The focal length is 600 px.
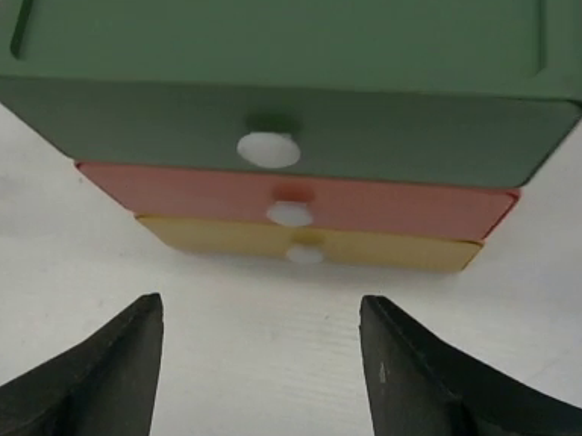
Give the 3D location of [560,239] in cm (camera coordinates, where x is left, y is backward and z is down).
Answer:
(-16.4, -37.0, 1.3)

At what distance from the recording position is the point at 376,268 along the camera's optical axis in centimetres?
37.5

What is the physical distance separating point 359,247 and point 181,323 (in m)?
0.127

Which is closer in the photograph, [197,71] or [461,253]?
[197,71]

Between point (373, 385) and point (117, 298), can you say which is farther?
point (117, 298)

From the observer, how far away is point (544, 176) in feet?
1.261

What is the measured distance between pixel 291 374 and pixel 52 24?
0.246 meters

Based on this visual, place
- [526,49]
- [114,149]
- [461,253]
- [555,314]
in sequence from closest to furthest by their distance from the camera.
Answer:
1. [526,49]
2. [114,149]
3. [461,253]
4. [555,314]

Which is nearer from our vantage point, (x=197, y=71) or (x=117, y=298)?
(x=197, y=71)

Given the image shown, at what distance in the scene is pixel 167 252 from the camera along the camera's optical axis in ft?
1.286

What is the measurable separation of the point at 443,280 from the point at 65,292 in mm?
244

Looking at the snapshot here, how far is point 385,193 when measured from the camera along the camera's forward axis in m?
0.247

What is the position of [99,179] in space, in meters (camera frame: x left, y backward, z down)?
(0.087, -0.266, -0.017)

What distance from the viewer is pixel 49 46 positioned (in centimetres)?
18.5

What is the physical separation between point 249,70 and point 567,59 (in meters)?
0.088

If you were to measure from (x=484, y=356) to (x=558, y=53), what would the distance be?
229 mm

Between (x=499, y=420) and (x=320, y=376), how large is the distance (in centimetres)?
29.4

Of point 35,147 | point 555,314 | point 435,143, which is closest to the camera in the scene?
point 435,143

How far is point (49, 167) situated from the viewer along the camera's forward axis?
0.421 meters

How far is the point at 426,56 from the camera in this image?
0.171m

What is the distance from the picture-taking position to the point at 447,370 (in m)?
0.095

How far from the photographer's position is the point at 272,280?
14.93 inches

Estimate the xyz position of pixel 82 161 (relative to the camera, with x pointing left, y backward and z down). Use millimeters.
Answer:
(88, -247, -24)
